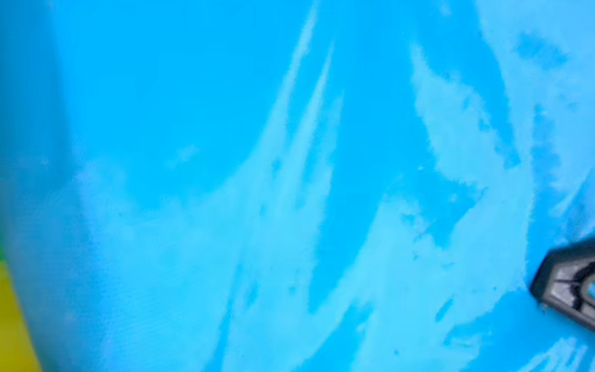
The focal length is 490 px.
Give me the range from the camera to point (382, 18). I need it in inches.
Looks like 4.3 in.
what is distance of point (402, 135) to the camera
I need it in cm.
The depth is 12.2 cm.
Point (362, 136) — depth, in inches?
Point (362, 136) sits about 4.4 in away.
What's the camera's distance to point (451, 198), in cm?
The depth is 14.1 cm.
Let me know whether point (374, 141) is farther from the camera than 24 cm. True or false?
false
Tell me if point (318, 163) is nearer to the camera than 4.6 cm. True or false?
false
